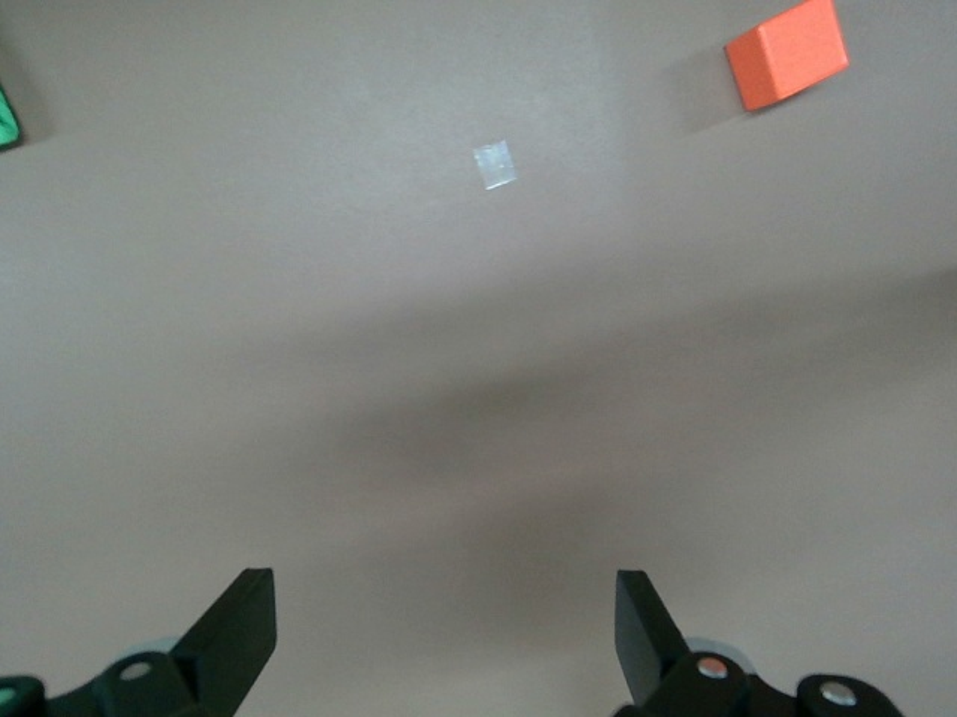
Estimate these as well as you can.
you're the gripper. is the red block less than 0.68m from your fingertips?
Yes
Next target the small pale translucent scrap: what gripper-frame move gets the fingertips there, in m?
0.018m right, 0.192m up and 0.281m forward.
